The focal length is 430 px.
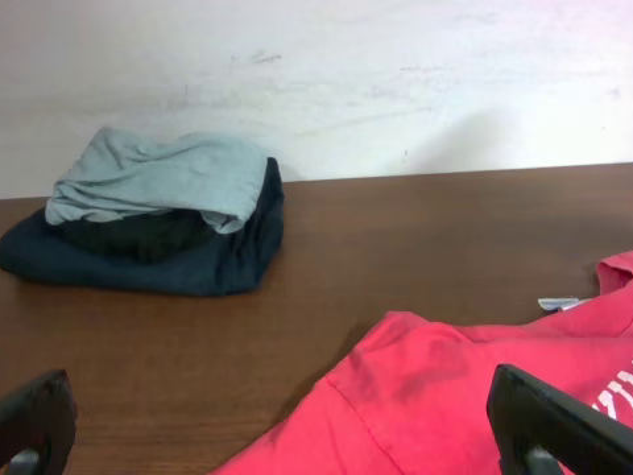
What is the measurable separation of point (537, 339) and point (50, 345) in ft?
1.242

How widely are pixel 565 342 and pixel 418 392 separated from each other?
112 mm

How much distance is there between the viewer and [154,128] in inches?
22.76

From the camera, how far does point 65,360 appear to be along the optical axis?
12.96 inches

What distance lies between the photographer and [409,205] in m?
0.544

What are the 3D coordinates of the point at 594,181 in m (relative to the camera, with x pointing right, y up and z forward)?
(0.360, 0.073, 0.583)

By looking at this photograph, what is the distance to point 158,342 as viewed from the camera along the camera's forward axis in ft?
1.132

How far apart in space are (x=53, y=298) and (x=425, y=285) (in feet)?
1.176

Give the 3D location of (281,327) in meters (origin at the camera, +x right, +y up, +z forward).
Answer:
(-0.030, -0.076, 0.358)

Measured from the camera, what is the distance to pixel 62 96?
54.9 centimetres

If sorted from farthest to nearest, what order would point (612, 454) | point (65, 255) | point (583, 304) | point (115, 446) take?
1. point (65, 255)
2. point (583, 304)
3. point (115, 446)
4. point (612, 454)

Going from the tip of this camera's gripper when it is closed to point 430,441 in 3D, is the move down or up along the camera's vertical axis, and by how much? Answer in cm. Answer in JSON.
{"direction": "down", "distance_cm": 8.8}

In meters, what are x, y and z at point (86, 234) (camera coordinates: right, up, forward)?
(-0.226, 0.003, 0.402)

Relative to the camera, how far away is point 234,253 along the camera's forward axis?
1.326 feet

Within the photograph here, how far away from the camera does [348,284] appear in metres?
0.408

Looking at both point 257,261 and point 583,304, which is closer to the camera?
point 583,304

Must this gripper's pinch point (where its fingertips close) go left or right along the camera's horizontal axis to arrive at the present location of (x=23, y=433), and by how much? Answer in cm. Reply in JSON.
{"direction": "left", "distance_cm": 4.5}

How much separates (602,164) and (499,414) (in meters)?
0.659

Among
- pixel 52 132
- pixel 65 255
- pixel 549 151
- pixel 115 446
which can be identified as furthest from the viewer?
pixel 549 151

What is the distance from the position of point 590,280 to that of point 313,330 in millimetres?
257

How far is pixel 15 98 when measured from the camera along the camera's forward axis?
0.547 metres

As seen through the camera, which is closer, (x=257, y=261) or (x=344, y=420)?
(x=344, y=420)

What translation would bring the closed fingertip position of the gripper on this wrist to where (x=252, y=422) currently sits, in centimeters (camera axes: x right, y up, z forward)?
(-3.4, -8.9, 18.5)

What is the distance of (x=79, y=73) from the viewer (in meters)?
0.536

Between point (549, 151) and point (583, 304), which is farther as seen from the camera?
point (549, 151)

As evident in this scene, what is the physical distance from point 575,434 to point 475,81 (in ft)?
1.878

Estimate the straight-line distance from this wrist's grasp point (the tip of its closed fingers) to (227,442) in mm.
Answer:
203
